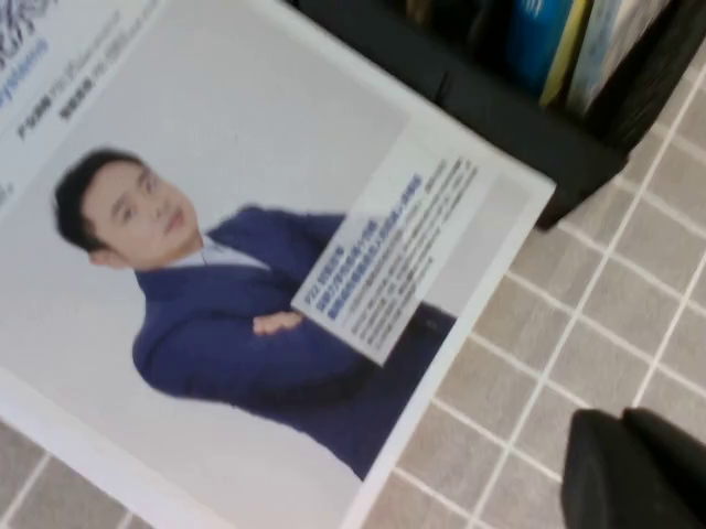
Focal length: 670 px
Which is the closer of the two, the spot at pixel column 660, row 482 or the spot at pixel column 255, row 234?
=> the spot at pixel column 660, row 482
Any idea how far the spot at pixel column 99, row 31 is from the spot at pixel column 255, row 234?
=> 123 mm
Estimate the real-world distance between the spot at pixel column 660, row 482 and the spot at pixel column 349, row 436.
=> 217 mm
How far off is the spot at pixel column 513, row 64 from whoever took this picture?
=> 310 mm
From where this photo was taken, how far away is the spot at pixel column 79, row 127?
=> 313 mm
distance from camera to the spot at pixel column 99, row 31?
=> 321 mm
